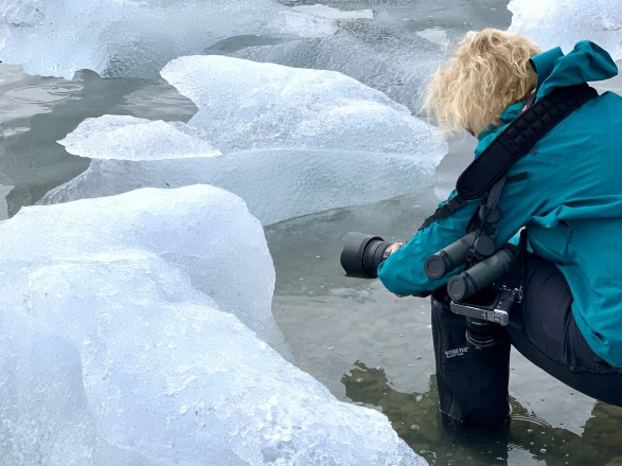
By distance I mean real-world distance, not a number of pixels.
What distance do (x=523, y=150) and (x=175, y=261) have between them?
1203mm

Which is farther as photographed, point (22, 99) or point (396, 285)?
point (22, 99)

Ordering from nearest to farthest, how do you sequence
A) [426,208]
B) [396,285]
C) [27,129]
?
[396,285] < [426,208] < [27,129]

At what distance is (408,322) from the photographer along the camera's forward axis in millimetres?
3461

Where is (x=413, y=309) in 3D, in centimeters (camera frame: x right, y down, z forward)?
(37, 28, 354)

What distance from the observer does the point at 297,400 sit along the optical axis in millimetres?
2170

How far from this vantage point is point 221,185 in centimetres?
436

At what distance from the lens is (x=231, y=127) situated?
14.8 ft

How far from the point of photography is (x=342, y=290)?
373cm

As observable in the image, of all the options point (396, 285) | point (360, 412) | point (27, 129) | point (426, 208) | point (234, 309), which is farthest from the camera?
point (27, 129)

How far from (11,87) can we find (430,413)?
4263 millimetres

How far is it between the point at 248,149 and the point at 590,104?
2.24m

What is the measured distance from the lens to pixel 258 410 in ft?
6.98

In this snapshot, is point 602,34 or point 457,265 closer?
point 457,265

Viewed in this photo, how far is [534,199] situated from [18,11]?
14.0ft

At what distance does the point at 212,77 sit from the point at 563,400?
2.53 metres

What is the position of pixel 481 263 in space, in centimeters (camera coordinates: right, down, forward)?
(43, 8, 244)

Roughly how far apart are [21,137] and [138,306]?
3.20 meters

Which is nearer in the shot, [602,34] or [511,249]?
[511,249]

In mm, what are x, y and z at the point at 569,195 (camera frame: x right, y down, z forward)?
(618, -90, 2334)

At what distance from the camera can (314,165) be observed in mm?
4460

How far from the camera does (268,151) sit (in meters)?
4.43

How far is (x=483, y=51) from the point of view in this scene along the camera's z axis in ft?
8.39
